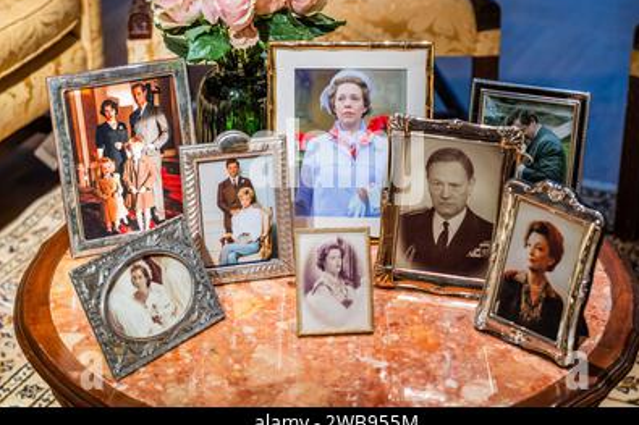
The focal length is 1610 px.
the black and white portrait photo located at (450, 207) span across (cm): 13
3D distance between the photo of woman in blue hat located at (343, 154) and the photo of woman with dark hair located at (534, 283) (cm): 38
the photo of woman in blue hat located at (343, 154) estimated length (cm): 22
est. length of the black and white portrait photo located at (450, 207) (cm): 19
